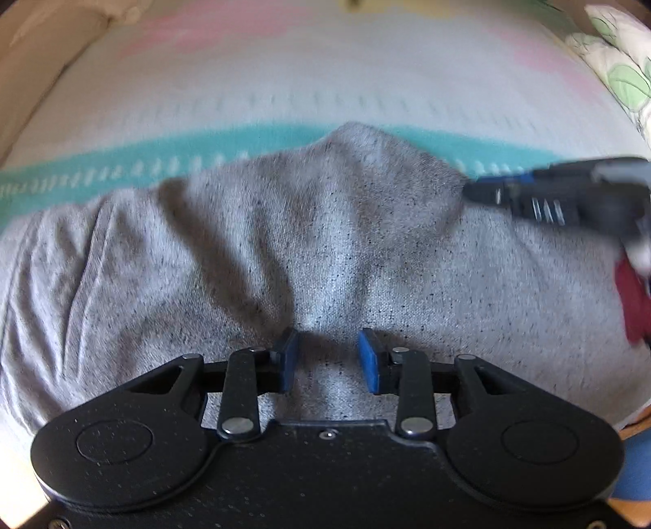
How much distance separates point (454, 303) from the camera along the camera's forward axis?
0.17m

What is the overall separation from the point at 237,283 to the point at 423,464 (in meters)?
0.13

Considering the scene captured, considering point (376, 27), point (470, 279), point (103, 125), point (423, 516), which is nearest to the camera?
point (423, 516)

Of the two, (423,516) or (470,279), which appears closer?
(423,516)

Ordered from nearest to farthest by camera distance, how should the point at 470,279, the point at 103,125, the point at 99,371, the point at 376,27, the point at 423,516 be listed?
the point at 423,516 < the point at 99,371 < the point at 470,279 < the point at 103,125 < the point at 376,27

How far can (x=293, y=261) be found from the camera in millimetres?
162

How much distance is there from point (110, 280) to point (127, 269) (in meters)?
0.01

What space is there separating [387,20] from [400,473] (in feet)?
1.65

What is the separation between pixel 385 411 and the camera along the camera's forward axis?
0.444 ft

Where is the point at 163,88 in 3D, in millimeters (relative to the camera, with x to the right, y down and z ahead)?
(-173, -188, 236)

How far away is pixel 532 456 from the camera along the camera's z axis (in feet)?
0.15

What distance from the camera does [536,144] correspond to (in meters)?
0.24

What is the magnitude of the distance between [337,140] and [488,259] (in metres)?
0.13

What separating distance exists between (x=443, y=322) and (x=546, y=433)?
0.11m

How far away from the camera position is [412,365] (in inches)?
3.75

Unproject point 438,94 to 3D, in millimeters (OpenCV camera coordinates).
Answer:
(107, -177, 255)

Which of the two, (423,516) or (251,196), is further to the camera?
(251,196)

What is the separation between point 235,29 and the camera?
0.959 feet

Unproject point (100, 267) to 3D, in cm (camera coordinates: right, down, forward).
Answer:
(-14.1, -0.2, 14.5)

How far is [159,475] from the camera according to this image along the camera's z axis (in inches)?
1.64

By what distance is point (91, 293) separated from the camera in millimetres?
139

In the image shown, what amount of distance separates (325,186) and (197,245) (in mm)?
81

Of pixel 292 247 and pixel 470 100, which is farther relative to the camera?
pixel 470 100
